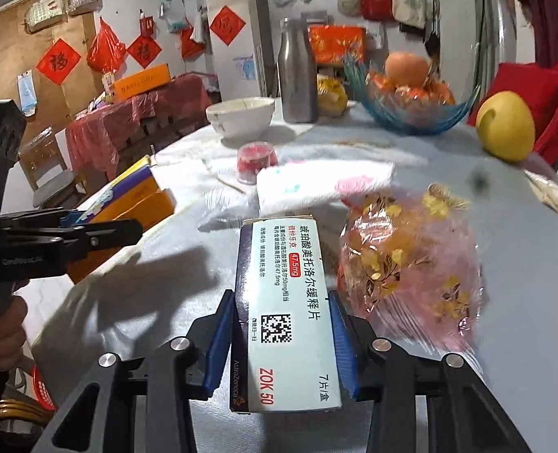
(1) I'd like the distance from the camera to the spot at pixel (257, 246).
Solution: ~127 mm
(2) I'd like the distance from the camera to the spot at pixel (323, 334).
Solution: ~92 mm
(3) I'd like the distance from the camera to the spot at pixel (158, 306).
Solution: ~162 mm
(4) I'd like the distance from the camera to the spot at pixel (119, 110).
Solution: ~1168 mm
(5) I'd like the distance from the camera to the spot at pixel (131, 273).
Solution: ~188 mm
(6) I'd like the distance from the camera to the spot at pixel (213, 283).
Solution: ~175 mm
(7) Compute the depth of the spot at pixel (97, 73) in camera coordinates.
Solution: ~1517 mm
